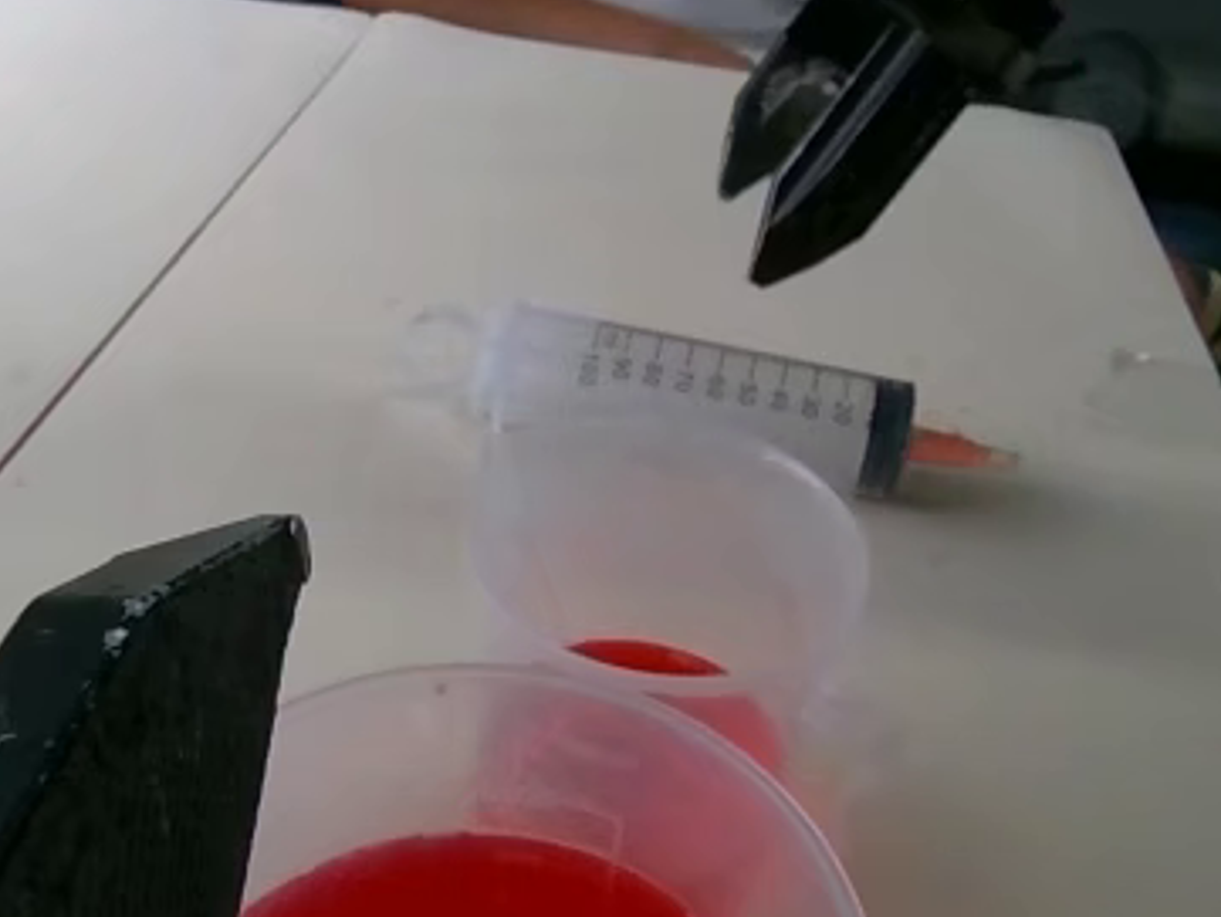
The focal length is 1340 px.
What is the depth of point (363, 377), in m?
0.43
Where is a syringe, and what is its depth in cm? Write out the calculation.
Position in the image: (546, 360)
Edge pixels: (476, 358), (1014, 463)
Size in the image = √((1014 − 476)² + (463 − 358)²) = 548 px
Real size ≈ 17.5 cm
Distance = focal length × real size ÷ size in the image = 1340 × 17.5 ÷ 548 = 42.8 cm
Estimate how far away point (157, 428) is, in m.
0.39
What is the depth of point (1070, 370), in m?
0.48
